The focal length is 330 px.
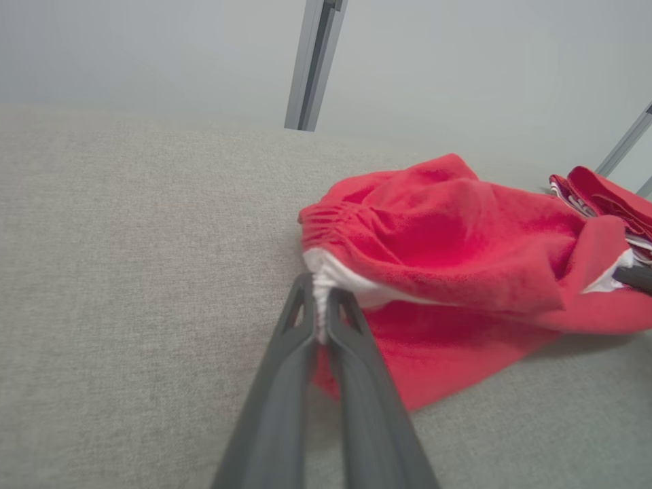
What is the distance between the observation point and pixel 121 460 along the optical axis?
0.112m

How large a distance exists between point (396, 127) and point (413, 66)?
126 millimetres

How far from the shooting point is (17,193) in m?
0.190

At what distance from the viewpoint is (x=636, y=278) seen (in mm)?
220

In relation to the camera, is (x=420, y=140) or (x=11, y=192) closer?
(x=11, y=192)

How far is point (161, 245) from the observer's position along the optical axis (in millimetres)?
187

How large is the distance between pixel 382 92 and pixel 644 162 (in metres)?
0.861

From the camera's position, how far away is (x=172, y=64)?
0.555 m

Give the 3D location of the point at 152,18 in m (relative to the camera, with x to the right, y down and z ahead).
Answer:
(-0.263, -0.343, 0.509)

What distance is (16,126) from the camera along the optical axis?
24.9 cm

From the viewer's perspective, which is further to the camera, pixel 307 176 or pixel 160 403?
pixel 307 176

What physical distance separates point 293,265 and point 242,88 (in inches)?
20.66

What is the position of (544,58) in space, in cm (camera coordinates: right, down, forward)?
(48.5, -41.5, 73.8)

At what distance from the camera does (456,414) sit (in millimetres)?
159

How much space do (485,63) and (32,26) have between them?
801mm

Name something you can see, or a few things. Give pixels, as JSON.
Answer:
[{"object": "garment", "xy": [456, 252]}]

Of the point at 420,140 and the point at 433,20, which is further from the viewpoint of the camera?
the point at 420,140

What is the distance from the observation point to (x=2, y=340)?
0.128 meters
